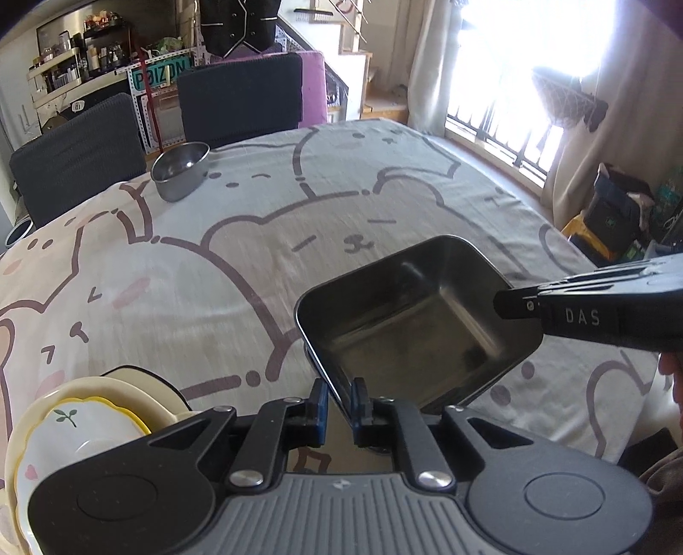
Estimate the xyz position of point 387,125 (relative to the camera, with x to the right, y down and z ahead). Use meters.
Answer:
(0.101, -0.396, 0.592)

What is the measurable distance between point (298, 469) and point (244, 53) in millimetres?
2019

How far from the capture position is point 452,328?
22.5cm

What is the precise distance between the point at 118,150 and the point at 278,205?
2.170 feet

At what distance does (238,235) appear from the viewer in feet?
1.162

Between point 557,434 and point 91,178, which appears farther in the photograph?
point 91,178

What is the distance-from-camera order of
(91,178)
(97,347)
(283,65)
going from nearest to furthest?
(97,347)
(91,178)
(283,65)

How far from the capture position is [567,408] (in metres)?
0.246

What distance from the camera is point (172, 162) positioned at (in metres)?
0.407

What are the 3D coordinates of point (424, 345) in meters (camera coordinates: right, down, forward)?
(0.060, 0.024, 0.222)

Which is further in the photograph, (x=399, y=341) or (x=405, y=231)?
(x=405, y=231)

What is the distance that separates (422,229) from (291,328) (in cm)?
21.2

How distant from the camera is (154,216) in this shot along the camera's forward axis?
37.2 cm

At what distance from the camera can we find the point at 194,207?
0.384m

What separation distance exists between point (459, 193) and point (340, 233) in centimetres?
21.9

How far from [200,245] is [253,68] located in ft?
2.464

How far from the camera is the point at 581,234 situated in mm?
1363

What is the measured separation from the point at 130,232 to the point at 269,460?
16.36 inches

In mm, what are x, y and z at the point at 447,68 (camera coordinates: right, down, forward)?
(924, -2092, 2031)

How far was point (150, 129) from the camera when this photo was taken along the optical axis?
1435 millimetres

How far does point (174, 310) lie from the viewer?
0.285 metres

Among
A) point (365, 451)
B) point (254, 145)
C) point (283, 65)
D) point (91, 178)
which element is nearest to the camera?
point (365, 451)

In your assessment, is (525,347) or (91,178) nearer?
(525,347)
